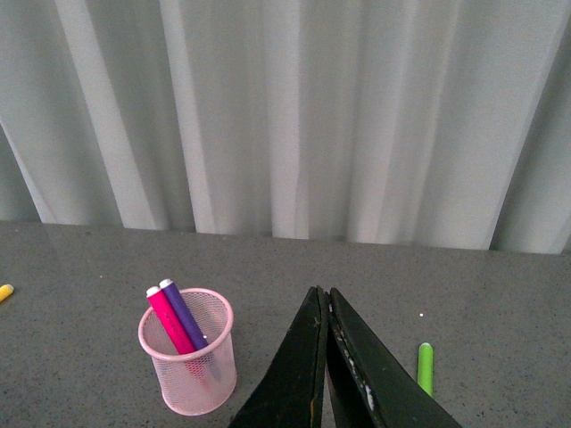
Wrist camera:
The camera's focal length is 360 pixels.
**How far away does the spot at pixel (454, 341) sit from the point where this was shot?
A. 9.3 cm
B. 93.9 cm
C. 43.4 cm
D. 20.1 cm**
C

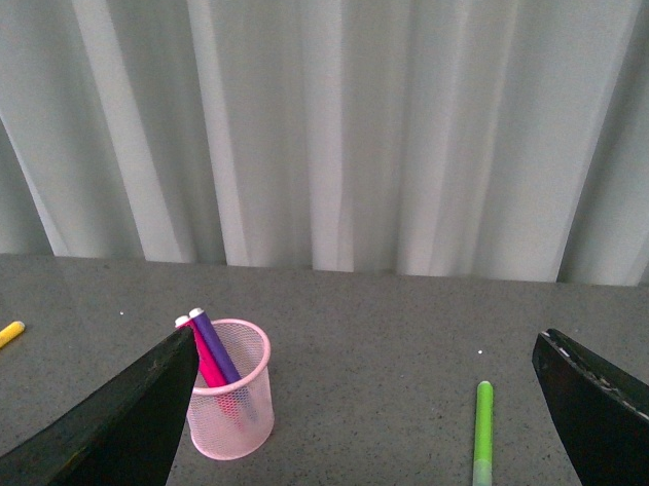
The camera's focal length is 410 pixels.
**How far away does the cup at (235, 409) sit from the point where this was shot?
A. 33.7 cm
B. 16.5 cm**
A

